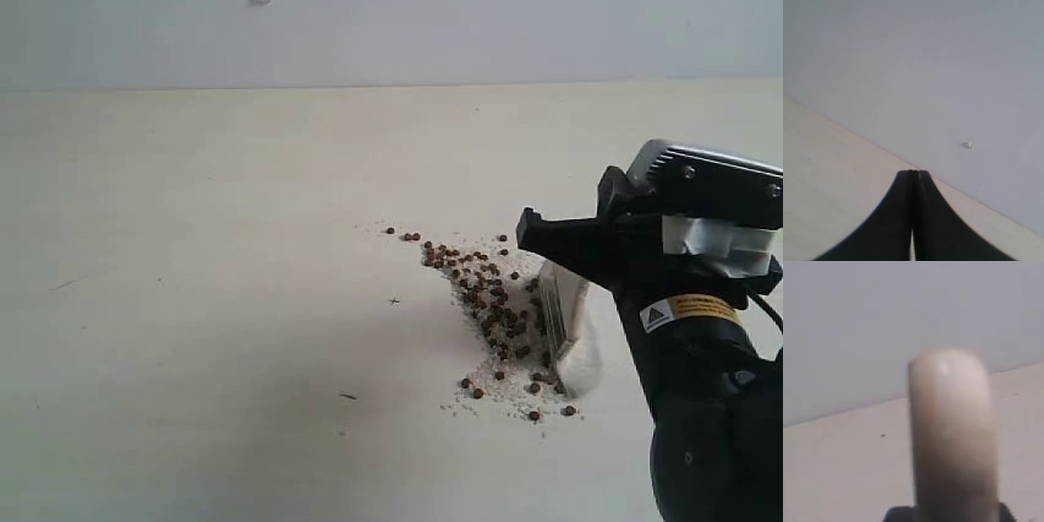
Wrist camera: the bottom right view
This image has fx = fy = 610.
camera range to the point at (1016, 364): 21 inches.
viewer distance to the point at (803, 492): 17 inches.
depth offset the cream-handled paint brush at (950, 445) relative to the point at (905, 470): -14 inches.
